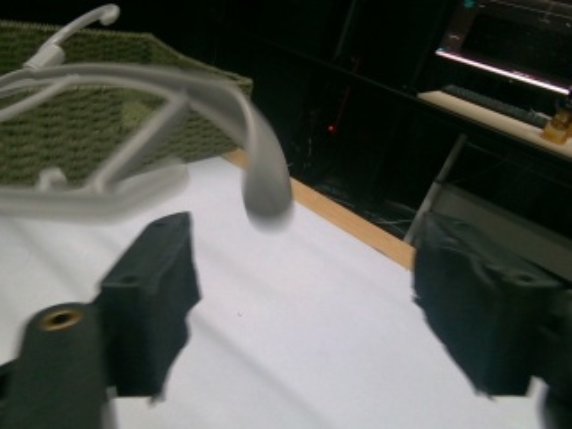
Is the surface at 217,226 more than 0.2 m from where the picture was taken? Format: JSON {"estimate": true}
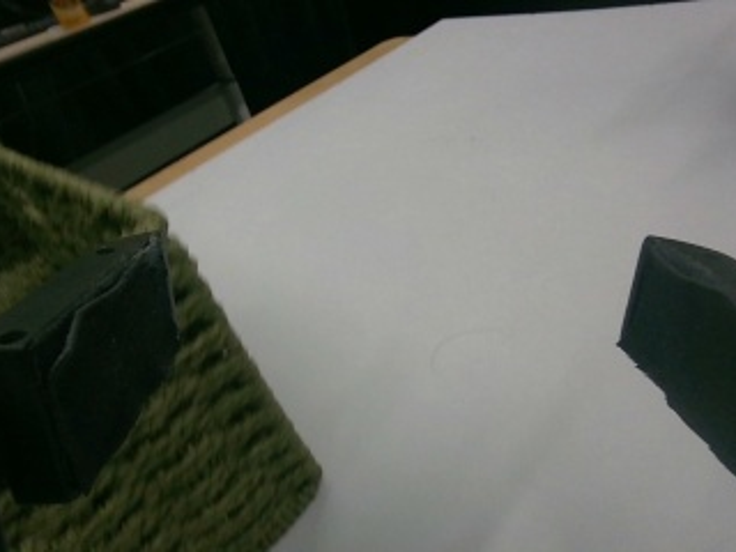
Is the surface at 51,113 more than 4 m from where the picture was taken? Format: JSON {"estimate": false}
